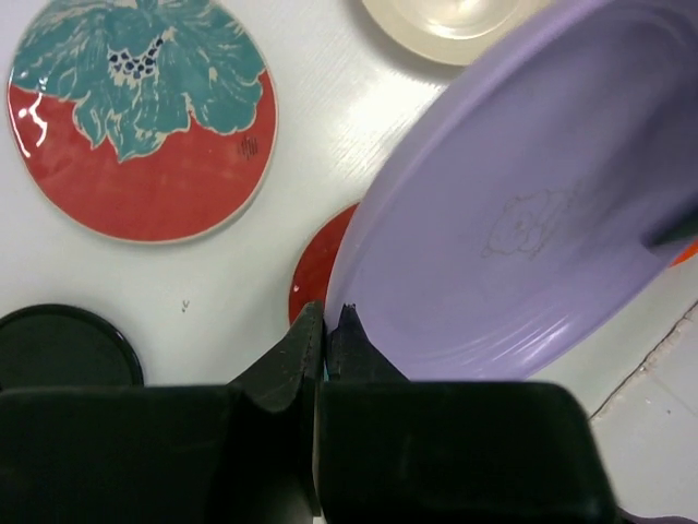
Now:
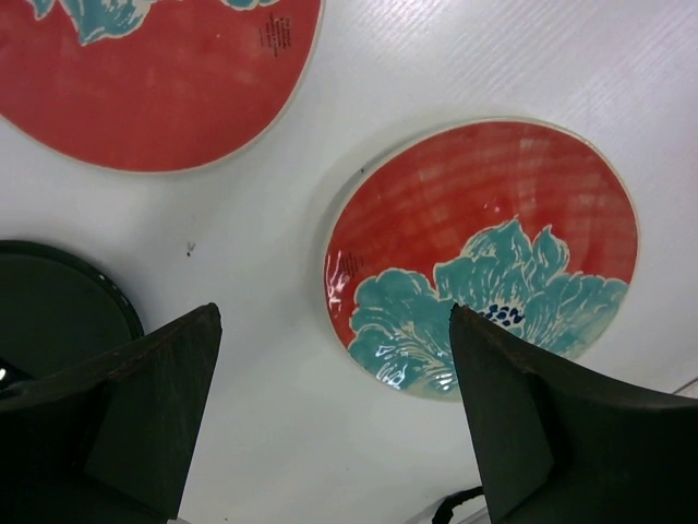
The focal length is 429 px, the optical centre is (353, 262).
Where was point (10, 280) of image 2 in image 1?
[39, 338]
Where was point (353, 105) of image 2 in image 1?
[302, 190]
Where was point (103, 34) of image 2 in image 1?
[133, 155]
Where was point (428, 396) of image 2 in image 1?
hidden
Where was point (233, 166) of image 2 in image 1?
[219, 238]
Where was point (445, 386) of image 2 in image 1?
hidden
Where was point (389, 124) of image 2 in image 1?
[329, 202]
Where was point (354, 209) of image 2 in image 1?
[307, 259]
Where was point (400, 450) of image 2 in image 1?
hidden
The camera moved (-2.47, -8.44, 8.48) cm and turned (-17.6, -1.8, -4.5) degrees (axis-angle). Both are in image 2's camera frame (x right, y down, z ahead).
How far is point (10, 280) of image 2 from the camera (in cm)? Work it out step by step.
Same point in image 1: (39, 338)
Lens distortion: small
Corrected for the turn = (39, 338) rotated by (17.6, 1.8, 4.5) degrees = (59, 181)
Shift in y = 181 - 280 = -99 px
Pixels from centre = 181 - 262 = -81 px
Depth = (focal length × move down - pixels from centre × move ahead) / shift = (429 × (-8.44) - (-81) × 8.48) / (-99) = (-3620.76 - (-686.88)) / (-99) = -2933.88 / (-99) = 29.6 cm
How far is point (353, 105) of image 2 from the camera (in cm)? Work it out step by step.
Same point in image 1: (302, 190)
Lens distortion: small
Corrected for the turn = (302, 190) rotated by (17.6, 1.8, 4.5) degrees = (323, 39)
Shift in y = 39 - 105 = -66 px
Pixels from centre = 39 - 262 = -223 px
Depth = (focal length × move down - pixels from centre × move ahead) / shift = (429 × (-8.44) - (-223) × 8.48) / (-66) = (-3620.76 - (-1891.04)) / (-66) = -1729.72 / (-66) = 26.2 cm
